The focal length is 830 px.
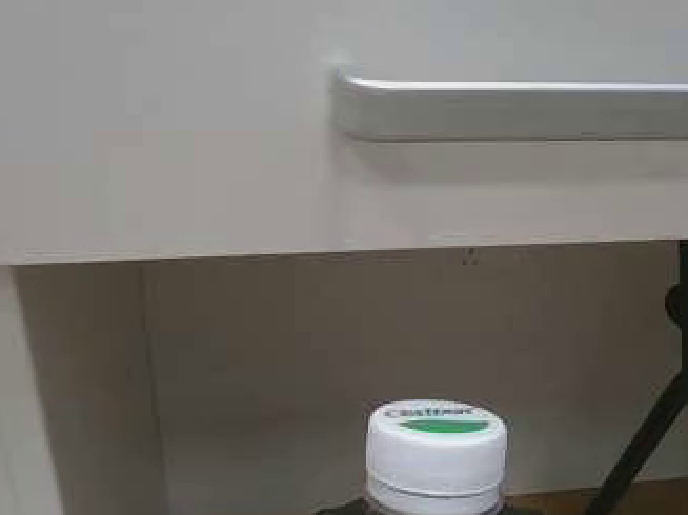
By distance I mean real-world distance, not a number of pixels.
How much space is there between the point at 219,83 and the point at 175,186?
0.129ft

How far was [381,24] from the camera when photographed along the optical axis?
0.278 metres

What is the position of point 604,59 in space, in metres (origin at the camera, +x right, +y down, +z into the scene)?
(0.093, -0.070, 0.297)

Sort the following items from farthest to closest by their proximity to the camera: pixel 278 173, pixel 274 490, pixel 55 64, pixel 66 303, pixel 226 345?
1. pixel 274 490
2. pixel 226 345
3. pixel 66 303
4. pixel 278 173
5. pixel 55 64

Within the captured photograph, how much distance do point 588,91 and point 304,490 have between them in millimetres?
828

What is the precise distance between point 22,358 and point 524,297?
0.683 m

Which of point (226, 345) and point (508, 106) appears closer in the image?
point (508, 106)

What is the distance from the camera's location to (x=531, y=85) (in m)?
0.274

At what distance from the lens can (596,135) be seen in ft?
0.934

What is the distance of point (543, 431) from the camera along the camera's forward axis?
103.7cm

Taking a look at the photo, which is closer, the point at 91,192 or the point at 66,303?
the point at 91,192

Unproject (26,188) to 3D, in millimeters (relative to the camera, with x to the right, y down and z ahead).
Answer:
(-106, -23, 285)

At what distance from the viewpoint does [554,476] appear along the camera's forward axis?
107.9 centimetres

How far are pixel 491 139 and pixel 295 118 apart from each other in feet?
0.219

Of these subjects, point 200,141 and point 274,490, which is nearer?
point 200,141

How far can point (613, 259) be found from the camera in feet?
3.012

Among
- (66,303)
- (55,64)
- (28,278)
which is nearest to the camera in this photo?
(55,64)

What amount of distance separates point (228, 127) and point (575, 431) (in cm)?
87.7

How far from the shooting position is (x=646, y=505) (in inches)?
42.12

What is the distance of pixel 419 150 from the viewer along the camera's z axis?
0.302 m

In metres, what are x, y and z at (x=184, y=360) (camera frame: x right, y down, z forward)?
(-0.172, 0.113, 0.894)

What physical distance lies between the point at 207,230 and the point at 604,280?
72.6cm

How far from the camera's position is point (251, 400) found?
0.936m
